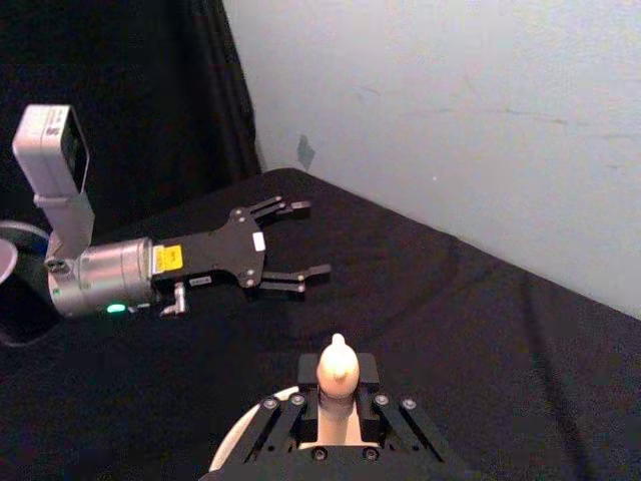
<question>how far away is the spot at 478,57 from the camera in this shot
Report lengths in cm. Reply in plain English.</question>
<answer>Along the camera's viewing axis, the spot at 478,57 is 41.0 centimeters out.</answer>
<question>Next: the spot at 395,367 or the spot at 216,98, which is closer to the camera? Reply in plain English.</question>
<answer>Comparing the spot at 395,367 with the spot at 216,98, the nearer to the camera is the spot at 395,367.</answer>
<question>At what distance from the camera does the yellow sticker appear? Report lengths in cm. Reply in plain English.</question>
<answer>The yellow sticker appears at a camera distance of 33.5 centimeters.</answer>
